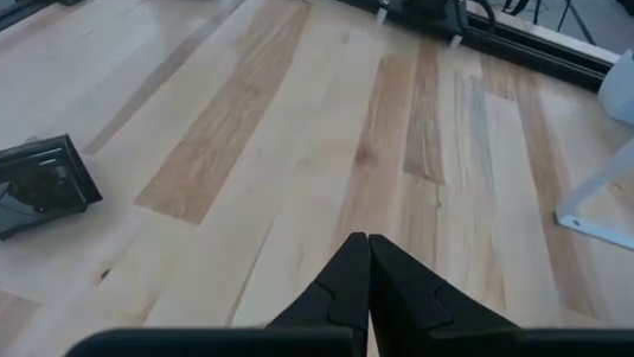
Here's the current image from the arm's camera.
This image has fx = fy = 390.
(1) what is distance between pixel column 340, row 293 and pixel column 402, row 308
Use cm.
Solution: Just about 1.2 centimetres.
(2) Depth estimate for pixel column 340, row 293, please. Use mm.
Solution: I'd say 70 millimetres.
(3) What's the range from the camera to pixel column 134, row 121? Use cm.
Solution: The depth is 30.2 centimetres.
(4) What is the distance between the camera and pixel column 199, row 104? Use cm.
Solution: Approximately 33.1 centimetres.
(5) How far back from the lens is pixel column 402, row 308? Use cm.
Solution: Pixel column 402, row 308 sits about 7.0 centimetres away.
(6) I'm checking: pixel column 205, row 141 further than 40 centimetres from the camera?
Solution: No.
